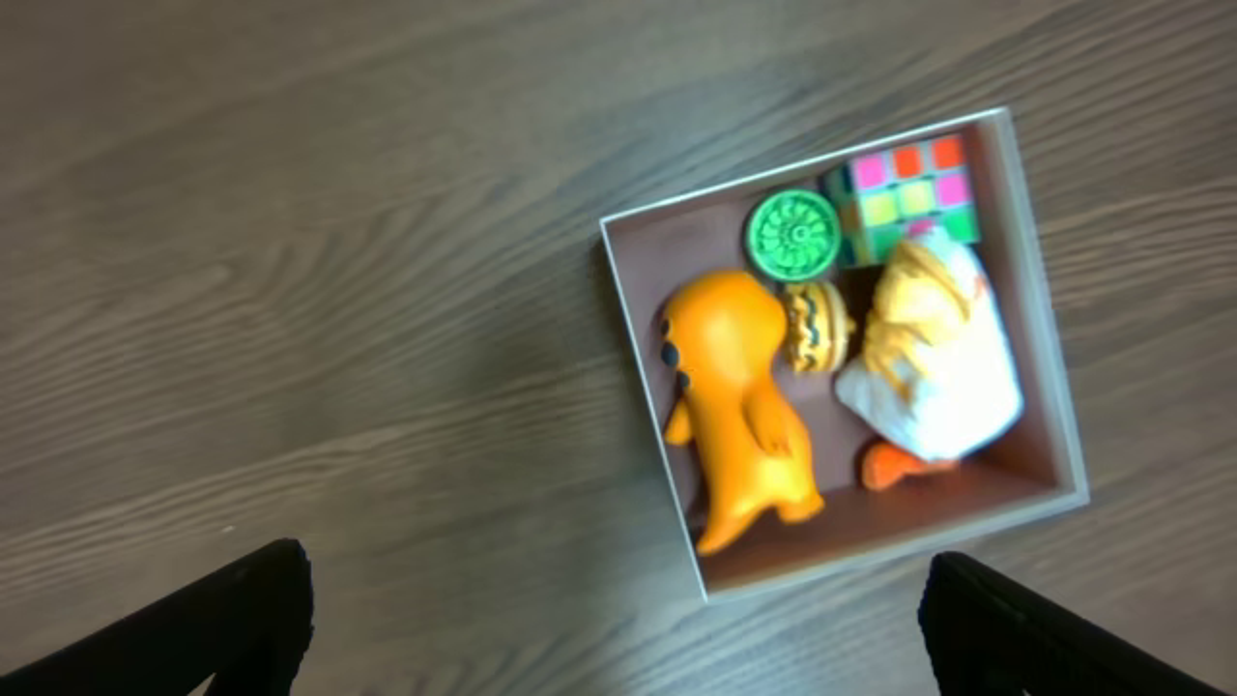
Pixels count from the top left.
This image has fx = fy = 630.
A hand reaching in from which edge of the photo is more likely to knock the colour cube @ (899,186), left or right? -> right
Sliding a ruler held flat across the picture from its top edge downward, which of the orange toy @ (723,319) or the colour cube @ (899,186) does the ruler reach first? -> the colour cube
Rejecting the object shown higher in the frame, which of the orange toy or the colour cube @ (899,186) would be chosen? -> the orange toy
